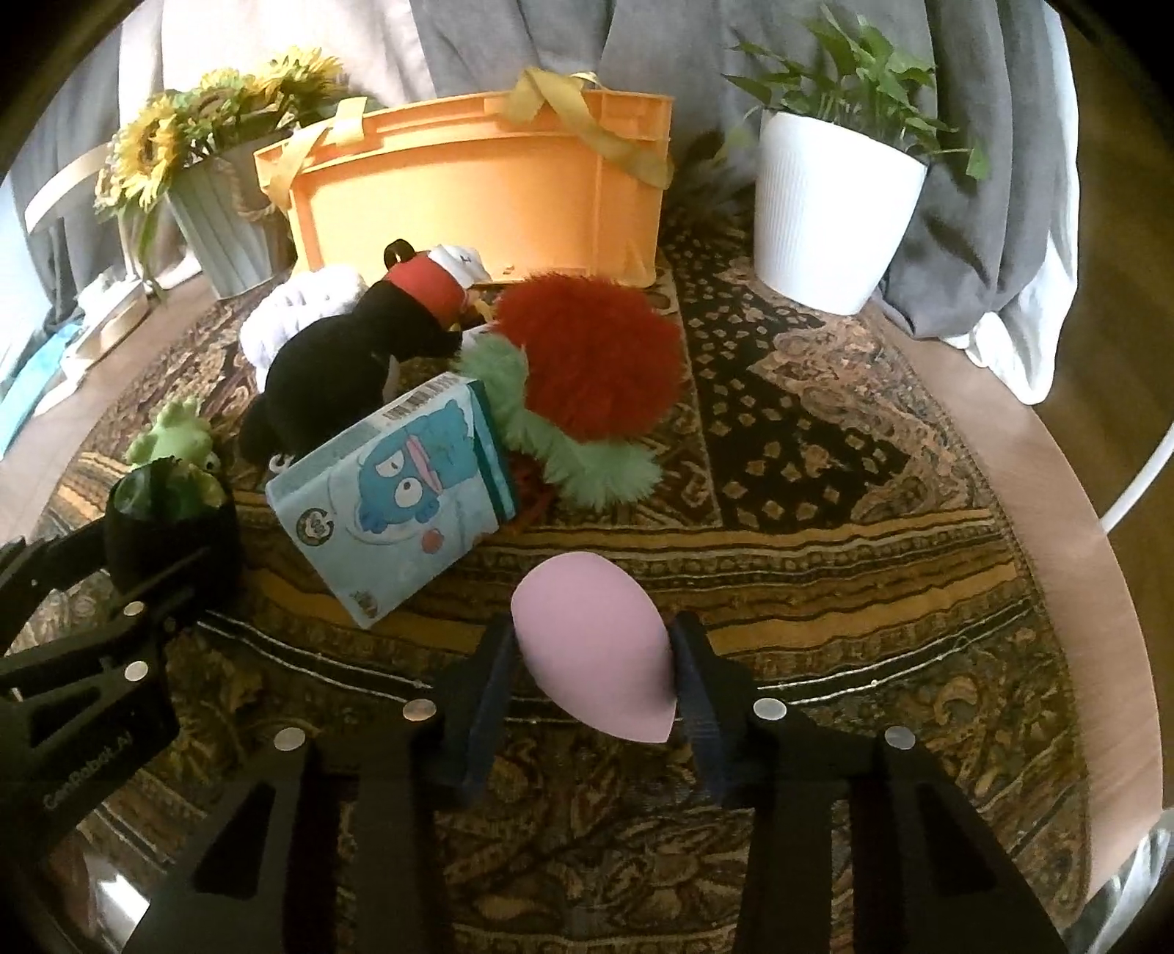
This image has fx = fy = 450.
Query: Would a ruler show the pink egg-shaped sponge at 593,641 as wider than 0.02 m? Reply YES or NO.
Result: YES
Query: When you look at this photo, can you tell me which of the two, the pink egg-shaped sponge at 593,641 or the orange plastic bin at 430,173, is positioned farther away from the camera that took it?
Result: the orange plastic bin
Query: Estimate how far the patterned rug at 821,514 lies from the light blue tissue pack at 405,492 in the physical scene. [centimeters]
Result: 15.8 cm
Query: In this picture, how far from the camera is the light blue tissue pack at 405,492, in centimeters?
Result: 12.1 cm or so.
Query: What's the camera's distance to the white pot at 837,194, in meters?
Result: Roughly 0.229 m from the viewpoint.
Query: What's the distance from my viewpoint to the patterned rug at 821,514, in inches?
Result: Maybe 6.8 in.
